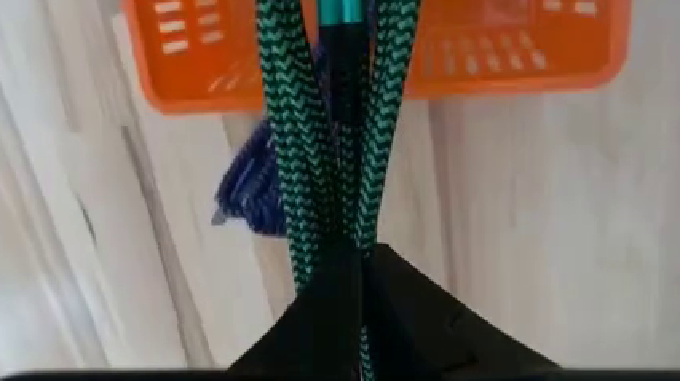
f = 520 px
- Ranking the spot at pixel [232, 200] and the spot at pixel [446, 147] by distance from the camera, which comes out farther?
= spot at pixel [446, 147]
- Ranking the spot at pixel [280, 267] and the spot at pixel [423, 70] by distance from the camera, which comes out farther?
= spot at pixel [280, 267]
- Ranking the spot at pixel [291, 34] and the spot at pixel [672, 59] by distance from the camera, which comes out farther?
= spot at pixel [672, 59]
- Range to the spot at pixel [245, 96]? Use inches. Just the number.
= 6.9
